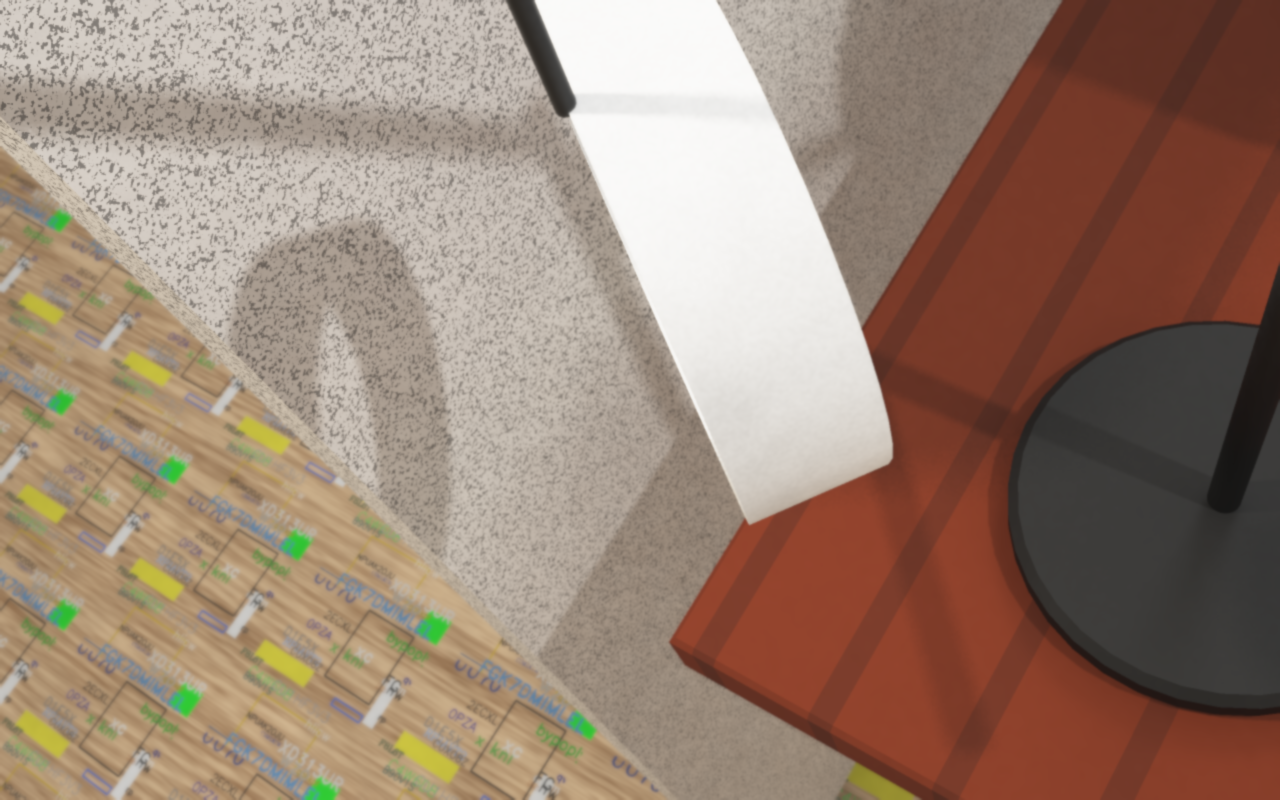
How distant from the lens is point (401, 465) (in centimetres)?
46.7

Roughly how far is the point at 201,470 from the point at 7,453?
26.5 centimetres

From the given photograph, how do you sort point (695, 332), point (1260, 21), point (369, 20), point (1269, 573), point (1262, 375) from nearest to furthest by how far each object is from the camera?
point (695, 332)
point (1262, 375)
point (369, 20)
point (1269, 573)
point (1260, 21)

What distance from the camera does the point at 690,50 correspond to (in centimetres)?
18.8

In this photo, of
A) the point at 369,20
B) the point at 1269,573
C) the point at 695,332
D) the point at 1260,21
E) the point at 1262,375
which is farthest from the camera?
the point at 1260,21

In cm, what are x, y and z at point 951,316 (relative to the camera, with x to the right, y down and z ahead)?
(10.4, -2.8, 47.7)

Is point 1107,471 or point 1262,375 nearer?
point 1262,375

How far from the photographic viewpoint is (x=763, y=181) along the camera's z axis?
18.4cm

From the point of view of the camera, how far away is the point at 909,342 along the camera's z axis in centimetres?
47.6

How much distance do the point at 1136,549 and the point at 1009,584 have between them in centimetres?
3.9

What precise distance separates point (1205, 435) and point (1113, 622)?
0.065m

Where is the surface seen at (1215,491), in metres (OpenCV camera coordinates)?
(0.163, 0.026, 0.405)

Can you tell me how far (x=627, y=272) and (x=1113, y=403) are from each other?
0.631ft

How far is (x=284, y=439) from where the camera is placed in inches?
63.62

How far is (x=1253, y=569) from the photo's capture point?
0.404 meters

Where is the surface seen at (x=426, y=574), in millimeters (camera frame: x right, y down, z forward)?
(-224, 183, 1499)

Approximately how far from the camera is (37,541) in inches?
64.16

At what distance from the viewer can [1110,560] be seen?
414 millimetres

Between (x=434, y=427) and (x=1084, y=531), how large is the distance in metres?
0.209

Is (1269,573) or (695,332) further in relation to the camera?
(1269,573)

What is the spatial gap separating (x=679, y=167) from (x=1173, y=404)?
0.963ft

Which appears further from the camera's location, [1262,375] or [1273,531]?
[1273,531]

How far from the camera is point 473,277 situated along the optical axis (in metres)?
0.458
